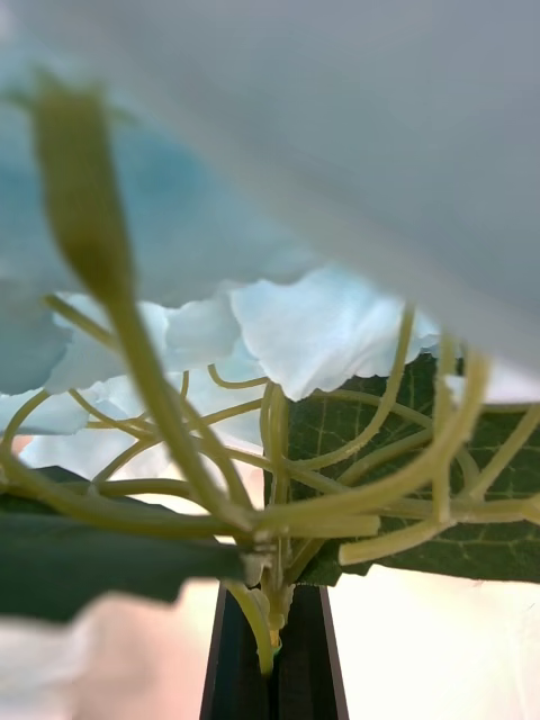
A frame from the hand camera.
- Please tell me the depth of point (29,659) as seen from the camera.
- ~210 millimeters
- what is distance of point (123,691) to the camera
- ~197 millimeters
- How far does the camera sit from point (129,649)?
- ~192 millimeters
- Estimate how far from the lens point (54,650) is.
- ~206 millimeters
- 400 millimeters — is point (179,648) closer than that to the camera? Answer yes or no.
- yes
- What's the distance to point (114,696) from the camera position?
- ~199 millimeters
